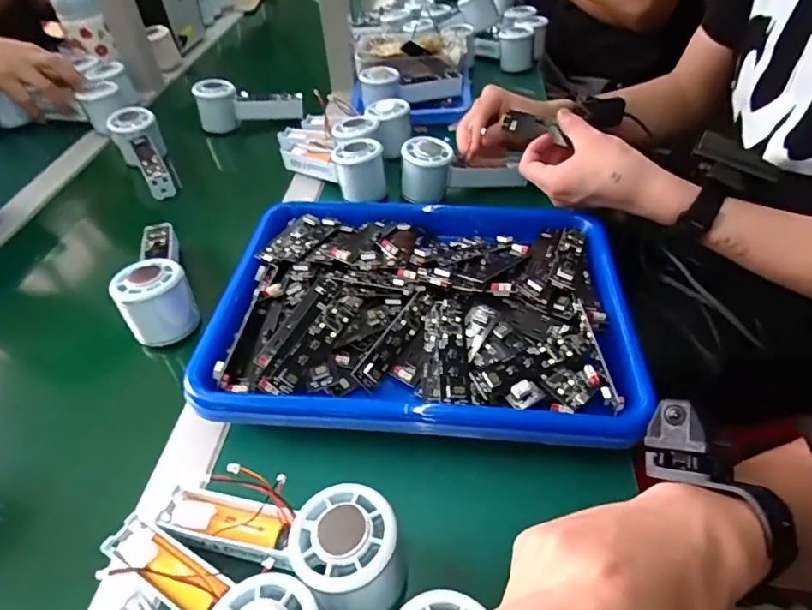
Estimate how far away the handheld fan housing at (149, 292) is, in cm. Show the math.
Edge pixels: (145, 227), (180, 342)
Actual size ≈ 11.3 cm
Size in pixels = √((180 - 145)² + (342 - 227)²) = 120 px
Focal length ≈ 510 px
Depth = focal length × actual size / size in pixels = 510 × 11.3 / 120 = 48.0 cm
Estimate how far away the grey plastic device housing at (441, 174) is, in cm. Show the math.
Edge pixels: (401, 182), (527, 182)
Actual size ≈ 14.7 cm
Size in pixels = 527 - 401 = 126 px
Depth = focal length × actual size / size in pixels = 510 × 14.7 / 126 = 59.5 cm
